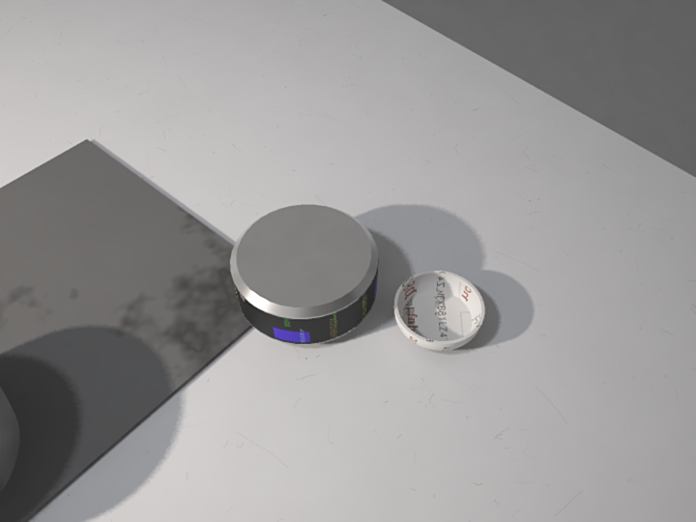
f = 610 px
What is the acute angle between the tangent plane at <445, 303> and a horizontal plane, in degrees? 0°
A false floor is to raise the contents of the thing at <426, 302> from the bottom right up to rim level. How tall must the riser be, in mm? 13 mm
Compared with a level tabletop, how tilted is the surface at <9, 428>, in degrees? 83°
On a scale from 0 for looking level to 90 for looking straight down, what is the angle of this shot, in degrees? 50°
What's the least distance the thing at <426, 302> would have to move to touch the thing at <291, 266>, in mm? 12 mm
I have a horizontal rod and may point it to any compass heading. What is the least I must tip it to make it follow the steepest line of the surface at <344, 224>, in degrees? 0°
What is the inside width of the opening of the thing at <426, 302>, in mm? 48 mm
